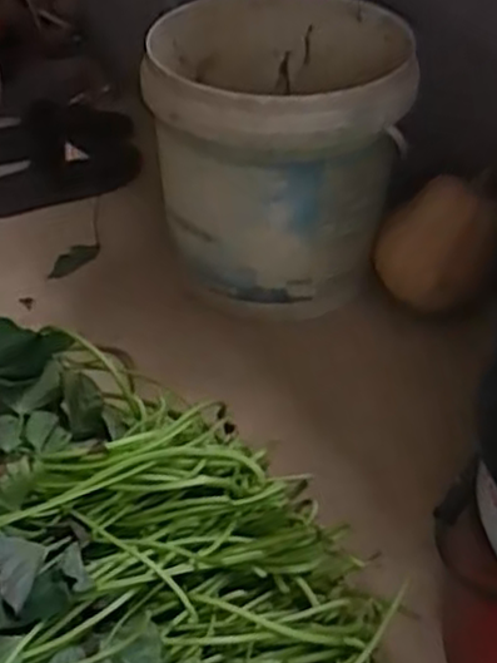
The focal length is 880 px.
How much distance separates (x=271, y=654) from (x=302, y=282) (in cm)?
49.5

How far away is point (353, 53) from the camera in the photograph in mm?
1127

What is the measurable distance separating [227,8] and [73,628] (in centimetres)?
76.4

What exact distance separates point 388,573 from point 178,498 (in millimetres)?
212

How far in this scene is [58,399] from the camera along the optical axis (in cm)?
95.1

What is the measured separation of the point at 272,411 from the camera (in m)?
0.984

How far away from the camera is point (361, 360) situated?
103.2 centimetres

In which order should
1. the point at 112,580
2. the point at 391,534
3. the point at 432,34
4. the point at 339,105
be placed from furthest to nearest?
the point at 432,34, the point at 339,105, the point at 391,534, the point at 112,580

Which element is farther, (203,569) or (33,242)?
(33,242)

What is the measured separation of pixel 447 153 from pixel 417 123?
0.059m

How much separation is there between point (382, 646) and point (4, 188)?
2.982ft

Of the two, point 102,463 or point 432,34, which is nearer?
point 102,463

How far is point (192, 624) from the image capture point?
26.96 inches

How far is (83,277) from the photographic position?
1.202m

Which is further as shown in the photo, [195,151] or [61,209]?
[61,209]

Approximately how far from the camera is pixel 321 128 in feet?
3.107

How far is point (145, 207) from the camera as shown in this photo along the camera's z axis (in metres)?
1.310

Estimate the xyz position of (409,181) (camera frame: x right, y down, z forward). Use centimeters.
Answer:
(21.7, -20.1, 122.4)

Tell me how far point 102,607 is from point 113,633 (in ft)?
0.072

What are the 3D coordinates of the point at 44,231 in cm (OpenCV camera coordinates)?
(-29.6, -14.5, 128.4)

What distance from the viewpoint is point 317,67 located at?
115.5cm

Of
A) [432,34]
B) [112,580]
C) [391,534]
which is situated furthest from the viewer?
[432,34]

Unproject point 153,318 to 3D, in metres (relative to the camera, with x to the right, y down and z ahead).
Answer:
(-0.121, -0.015, 1.118)
